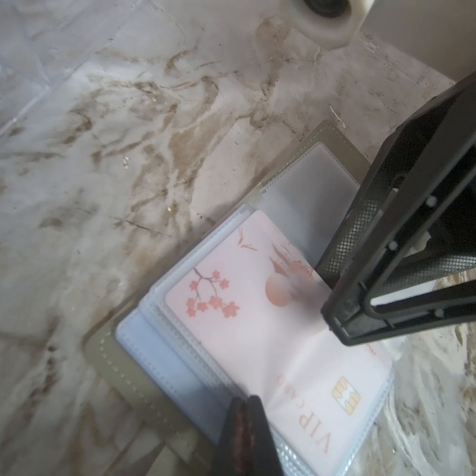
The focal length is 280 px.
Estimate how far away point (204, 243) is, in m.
0.11
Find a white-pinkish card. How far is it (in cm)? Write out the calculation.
Location: (248, 301)
Opposite edges: (210, 252), (362, 427)
Span in the image = sqrt((362 - 210)**2 + (427 - 252)**2) = 232 px
Real span ~ 8.4 cm
Depth = focal length * real span / span in the image = 280 * 8.4 / 232 = 10.1 cm
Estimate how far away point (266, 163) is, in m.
0.15
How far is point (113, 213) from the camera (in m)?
0.11
